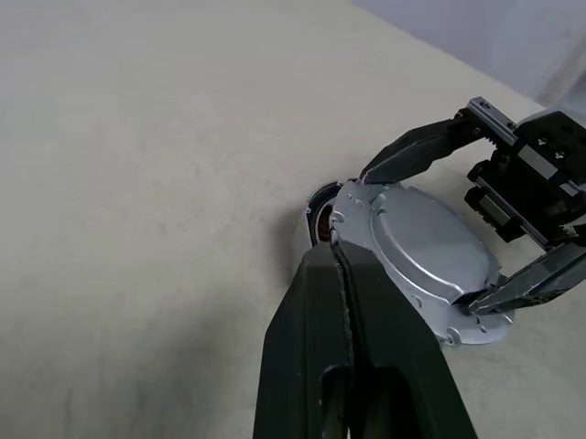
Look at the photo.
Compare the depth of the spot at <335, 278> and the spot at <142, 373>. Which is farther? the spot at <142, 373>
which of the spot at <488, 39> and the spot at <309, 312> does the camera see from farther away the spot at <488, 39>
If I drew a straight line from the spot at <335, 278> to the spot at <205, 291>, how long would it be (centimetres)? 10.4 centimetres
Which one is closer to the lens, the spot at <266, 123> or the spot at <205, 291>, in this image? the spot at <205, 291>
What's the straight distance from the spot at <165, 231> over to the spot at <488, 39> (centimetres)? 100.5 centimetres
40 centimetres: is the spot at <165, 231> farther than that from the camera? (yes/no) no
